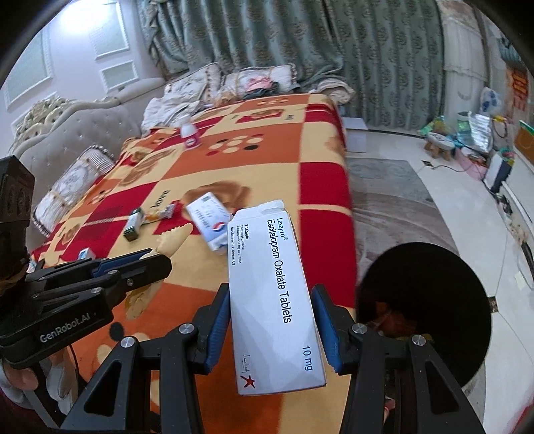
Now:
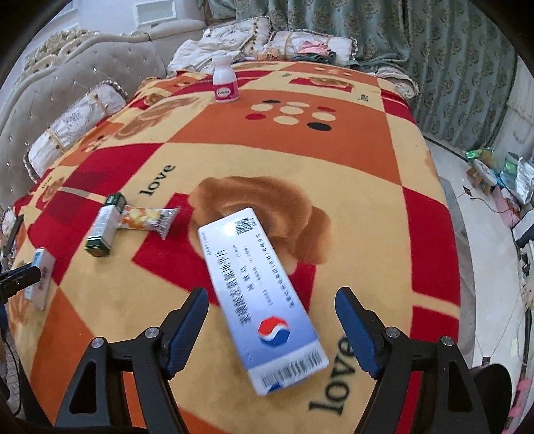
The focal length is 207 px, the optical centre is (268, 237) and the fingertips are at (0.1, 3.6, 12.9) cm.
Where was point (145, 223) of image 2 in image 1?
[159, 213]
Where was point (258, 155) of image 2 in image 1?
[214, 172]
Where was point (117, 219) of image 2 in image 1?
[141, 220]
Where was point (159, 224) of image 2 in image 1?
[167, 211]
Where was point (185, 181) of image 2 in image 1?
[177, 195]
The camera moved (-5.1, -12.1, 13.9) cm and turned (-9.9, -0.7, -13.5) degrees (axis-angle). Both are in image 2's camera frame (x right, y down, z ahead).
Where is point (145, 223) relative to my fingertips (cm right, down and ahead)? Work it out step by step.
In image 1: (159, 213)
Lens distortion: too large to triangulate
Depth: about 16.0 cm
Right of the camera: about -10.9 cm
Down from the camera: about -1.2 cm
From the fingertips = (right, down, depth) - fingertips = (-10.9, -1.2, 16.0) - (0.1, 3.6, 12.9) = (-11.0, -4.8, 3.1) cm
Between the fingers? no
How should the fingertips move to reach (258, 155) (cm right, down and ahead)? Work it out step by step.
In image 1: (214, 172)
Lens distortion: too large to triangulate
Depth: about 22.5 cm
Right of the camera: about -1.2 cm
Down from the camera: about -9.5 cm
From the fingertips = (right, down, depth) - fingertips = (-1.2, -9.5, 22.5) - (0.1, 3.6, 12.9) = (-1.3, -13.1, 9.6) cm
Between the fingers? no
